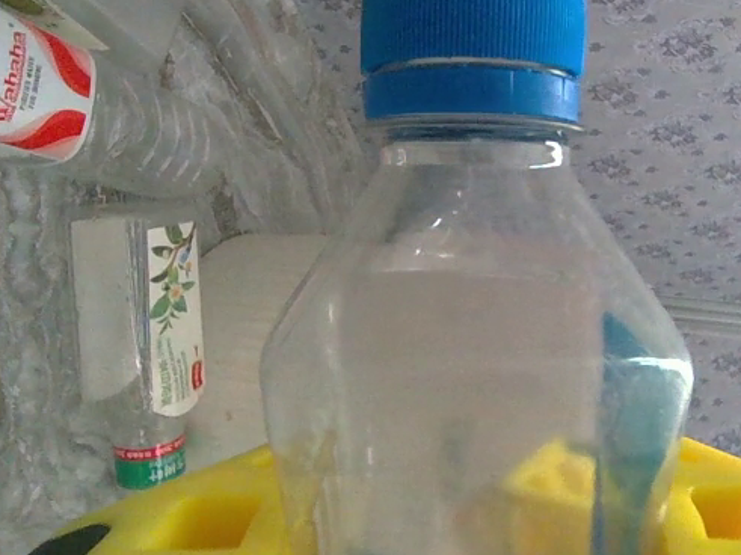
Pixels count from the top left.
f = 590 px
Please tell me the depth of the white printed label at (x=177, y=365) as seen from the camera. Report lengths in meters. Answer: around 0.355 meters
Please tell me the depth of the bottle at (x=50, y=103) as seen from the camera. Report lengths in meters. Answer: around 0.261 meters
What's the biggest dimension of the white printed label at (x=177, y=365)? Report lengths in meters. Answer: around 0.118 meters
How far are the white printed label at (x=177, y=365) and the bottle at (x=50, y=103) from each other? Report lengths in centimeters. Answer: around 16.7 centimeters
